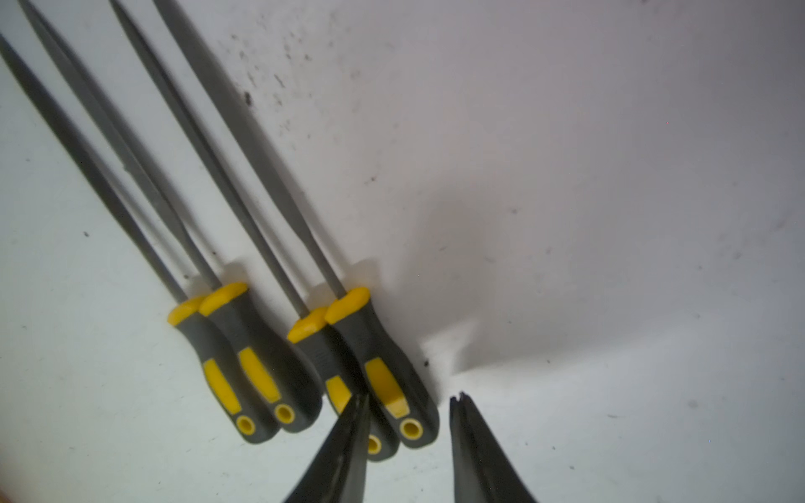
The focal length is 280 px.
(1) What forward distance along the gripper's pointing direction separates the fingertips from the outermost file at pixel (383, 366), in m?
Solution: 0.007 metres forward.
